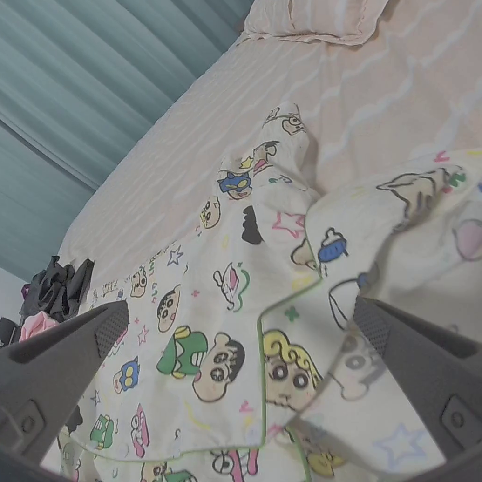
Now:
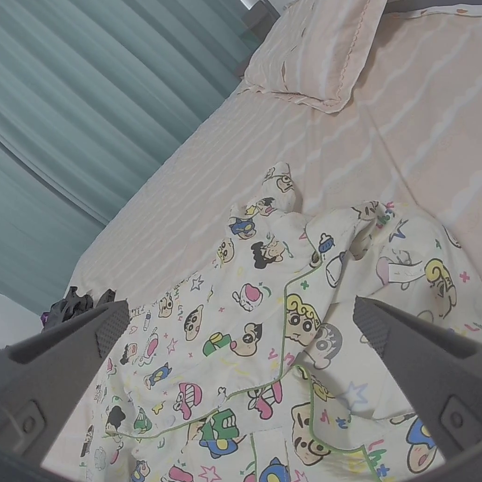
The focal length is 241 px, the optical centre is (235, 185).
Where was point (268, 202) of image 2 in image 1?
[270, 146]
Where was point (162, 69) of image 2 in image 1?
[155, 23]
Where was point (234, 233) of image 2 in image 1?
[223, 190]
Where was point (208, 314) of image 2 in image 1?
[183, 298]
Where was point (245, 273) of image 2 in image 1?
[232, 245]
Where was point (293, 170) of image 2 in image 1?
[304, 111]
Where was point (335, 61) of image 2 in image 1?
out of view
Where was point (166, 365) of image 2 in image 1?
[135, 360]
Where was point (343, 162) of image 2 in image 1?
[373, 98]
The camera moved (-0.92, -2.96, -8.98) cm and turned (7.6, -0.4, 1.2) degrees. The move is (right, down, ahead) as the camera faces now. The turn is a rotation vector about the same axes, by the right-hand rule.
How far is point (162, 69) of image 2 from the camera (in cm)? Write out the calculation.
Same point in image 1: (155, 23)
Lens distortion: too large to triangulate
Depth: about 135.3 cm
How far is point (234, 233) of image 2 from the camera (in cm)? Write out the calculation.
Same point in image 1: (223, 190)
Lens distortion: small
With the camera's turn undone = (223, 190) rotated by (-7.6, 0.4, -1.2) degrees = (225, 222)
Disparity in y = 222 - 233 = -11 px
Pixels from centre = 222 - 185 = 37 px
Depth = (focal length * move down - pixels from centre * move ahead) / disparity = (241 * (-2.96) - 37 * (-8.98)) / (-11) = (-713.36 - (-332.26)) / (-11) = -381.1 / (-11) = 34.6 cm
